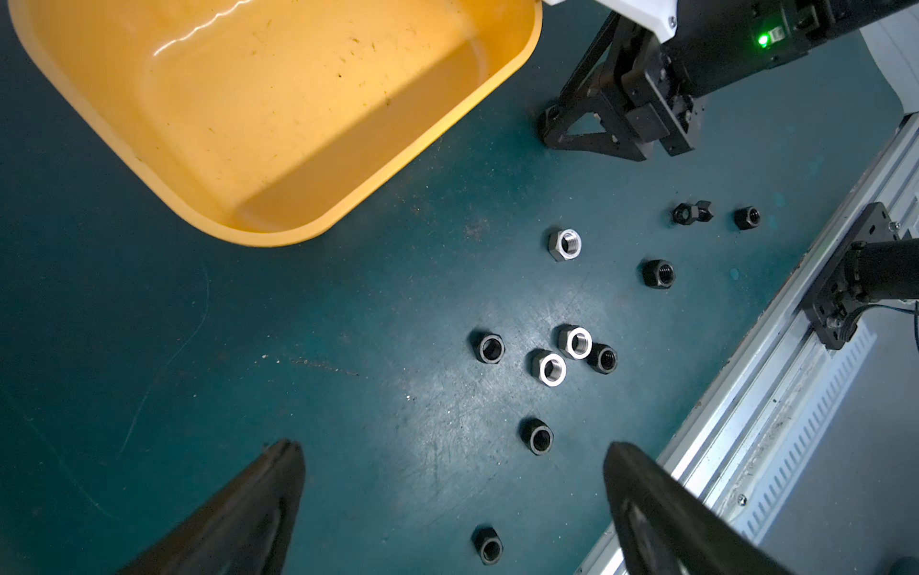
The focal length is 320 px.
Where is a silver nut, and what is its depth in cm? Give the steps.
Position in the image: (550, 370)
Opposite edges: (533, 360), (565, 376)
Span in pixels = √((565 − 533)² + (376 − 360)²) = 36 px
Physical span ≈ 2.9 cm
Distance = focal length × physical span / span in pixels = 320 × 2.9 / 36 = 25.8 cm
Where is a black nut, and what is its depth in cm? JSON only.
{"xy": [658, 272], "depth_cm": 30.2}
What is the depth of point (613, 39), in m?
0.199
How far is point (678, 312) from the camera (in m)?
0.310
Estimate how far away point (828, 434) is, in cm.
36.1
